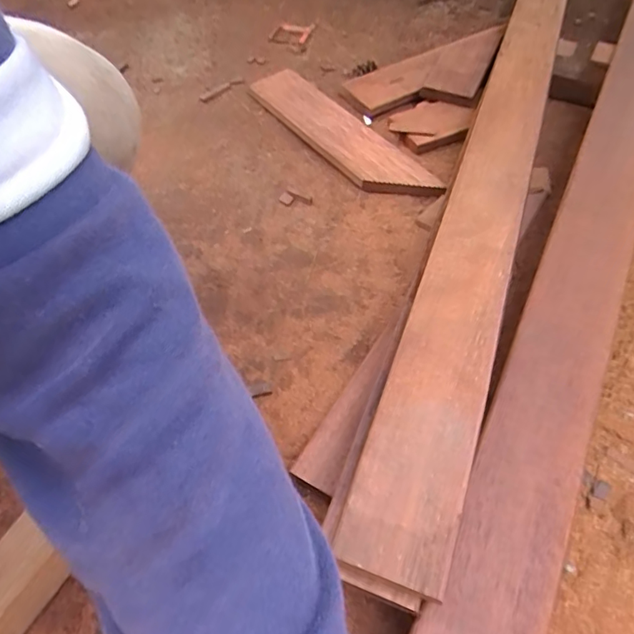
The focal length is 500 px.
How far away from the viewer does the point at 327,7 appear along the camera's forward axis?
1043 millimetres

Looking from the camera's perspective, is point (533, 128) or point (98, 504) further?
point (533, 128)

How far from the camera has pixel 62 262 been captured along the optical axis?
0.550ft

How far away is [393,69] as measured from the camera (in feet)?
2.952

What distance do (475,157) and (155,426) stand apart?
0.605 meters

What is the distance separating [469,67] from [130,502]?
0.930 m

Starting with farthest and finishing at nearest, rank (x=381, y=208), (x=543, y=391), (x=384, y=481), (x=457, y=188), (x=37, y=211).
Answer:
(x=381, y=208)
(x=457, y=188)
(x=543, y=391)
(x=384, y=481)
(x=37, y=211)

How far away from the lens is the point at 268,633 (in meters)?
0.171

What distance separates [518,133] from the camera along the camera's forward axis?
674 millimetres

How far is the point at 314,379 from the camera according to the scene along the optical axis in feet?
1.881

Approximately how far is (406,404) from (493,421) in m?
0.083

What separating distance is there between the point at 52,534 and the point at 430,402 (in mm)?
320

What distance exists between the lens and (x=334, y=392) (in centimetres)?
56.0

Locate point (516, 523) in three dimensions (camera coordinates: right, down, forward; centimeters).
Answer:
(16.1, 16.6, 39.7)

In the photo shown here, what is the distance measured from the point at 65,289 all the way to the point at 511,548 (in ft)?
1.235

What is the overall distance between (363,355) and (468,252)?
166mm

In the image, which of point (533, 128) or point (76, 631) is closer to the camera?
point (76, 631)

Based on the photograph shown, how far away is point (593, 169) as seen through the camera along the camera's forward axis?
66.7 centimetres

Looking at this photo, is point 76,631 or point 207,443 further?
point 76,631

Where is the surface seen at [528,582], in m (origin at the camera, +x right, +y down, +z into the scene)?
(0.162, 0.203, 0.375)

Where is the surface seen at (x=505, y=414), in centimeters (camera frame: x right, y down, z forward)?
(17.2, 8.9, 45.4)

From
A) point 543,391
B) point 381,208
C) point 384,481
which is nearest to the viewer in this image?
point 384,481

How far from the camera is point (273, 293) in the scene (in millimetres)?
647
